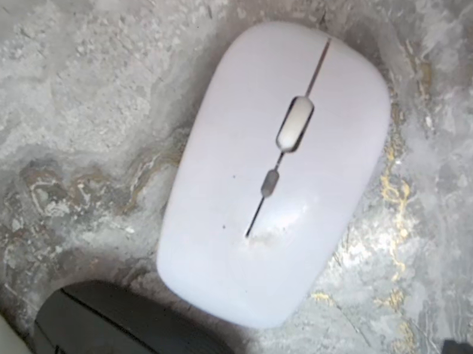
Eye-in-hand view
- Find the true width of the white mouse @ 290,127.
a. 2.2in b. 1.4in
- a. 2.2in
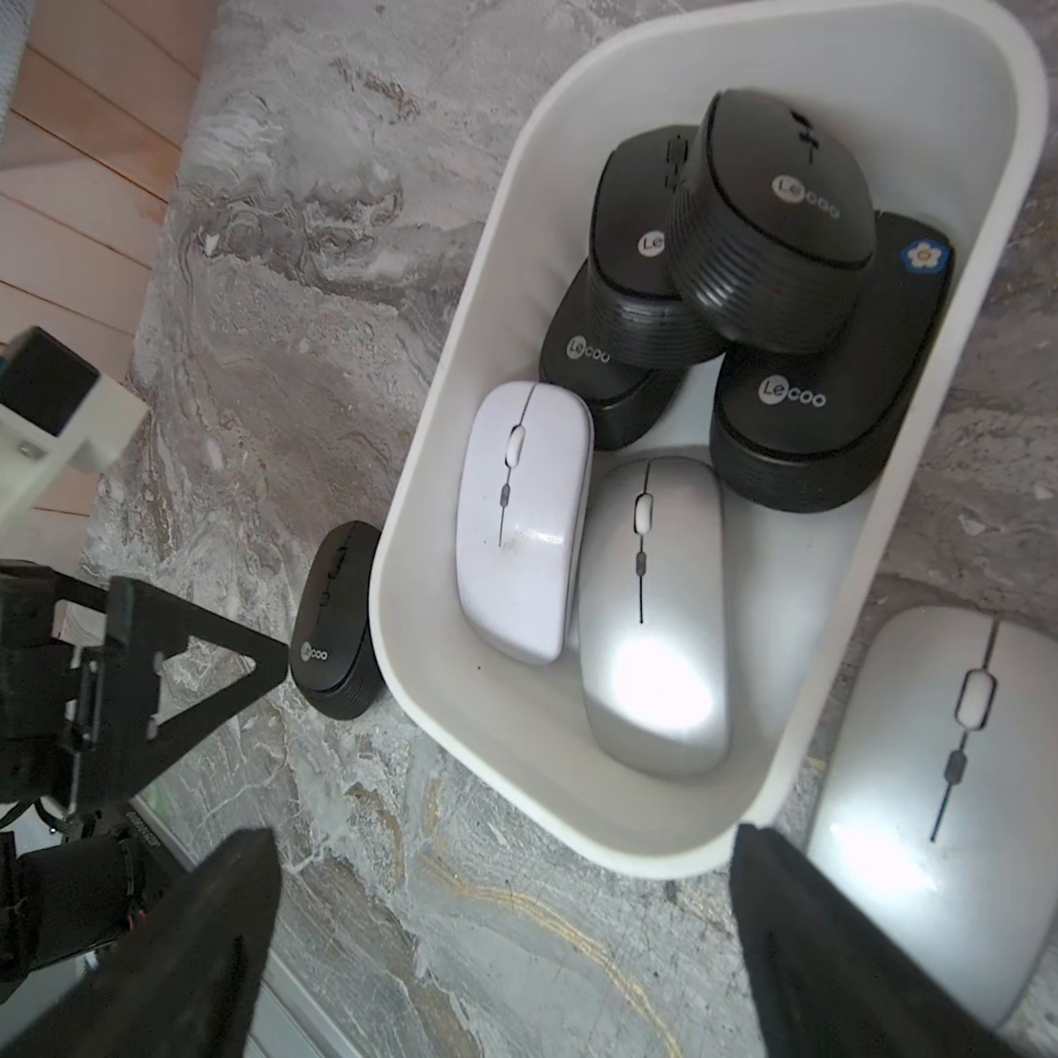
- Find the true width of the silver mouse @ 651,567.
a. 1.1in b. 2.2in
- b. 2.2in
